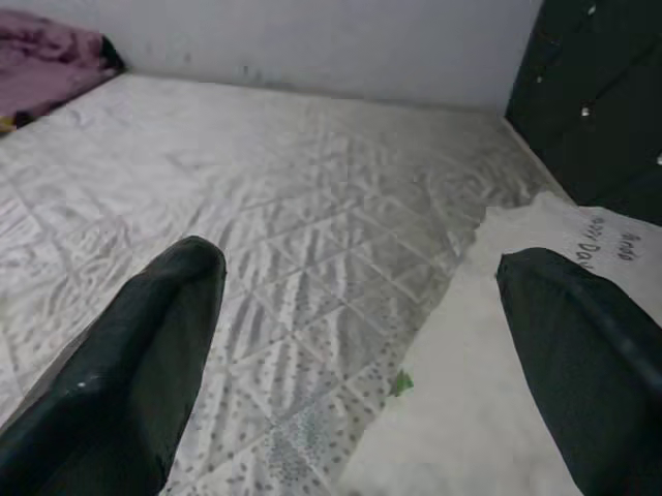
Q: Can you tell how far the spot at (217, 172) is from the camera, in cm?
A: 87.9
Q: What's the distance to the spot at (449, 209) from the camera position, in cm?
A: 84.6
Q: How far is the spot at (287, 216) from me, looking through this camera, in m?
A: 0.773
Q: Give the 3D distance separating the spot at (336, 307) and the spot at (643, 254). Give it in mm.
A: 381
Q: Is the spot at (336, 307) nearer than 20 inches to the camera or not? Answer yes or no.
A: no
